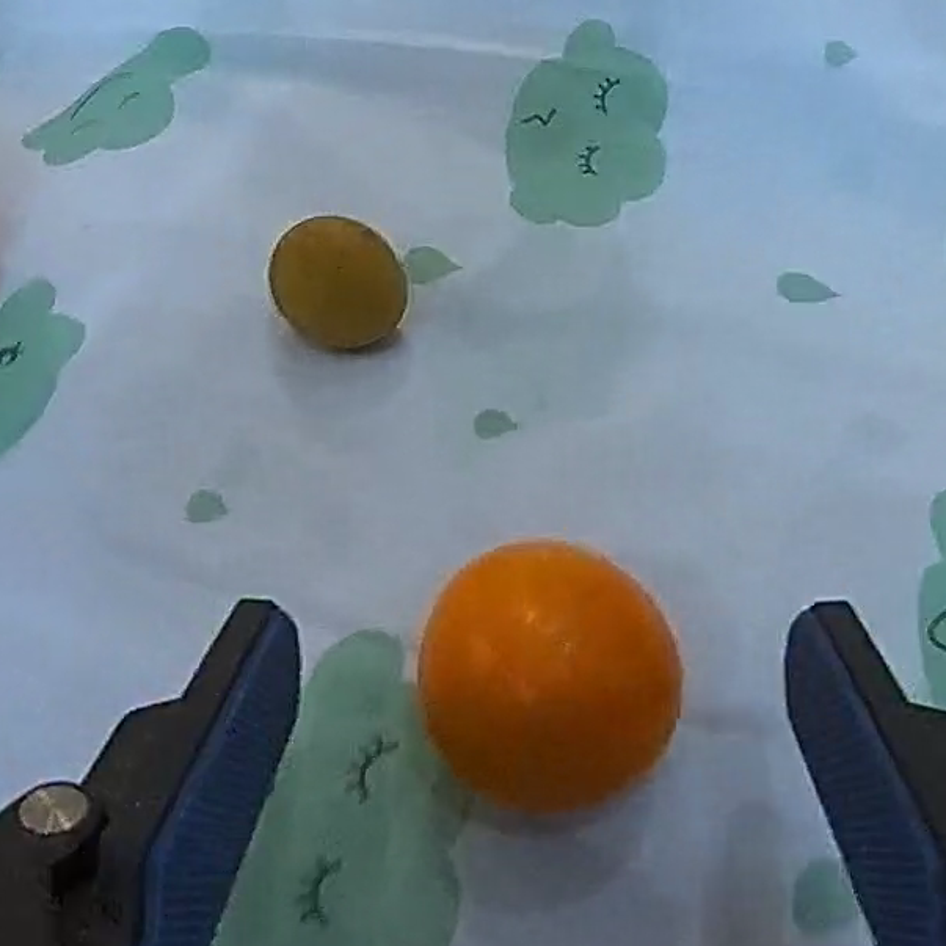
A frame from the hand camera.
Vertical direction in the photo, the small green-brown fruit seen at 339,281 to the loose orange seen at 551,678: down.
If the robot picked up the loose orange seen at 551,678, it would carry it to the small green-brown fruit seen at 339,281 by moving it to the left in the frame.
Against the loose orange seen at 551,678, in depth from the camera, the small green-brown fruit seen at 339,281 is farther.
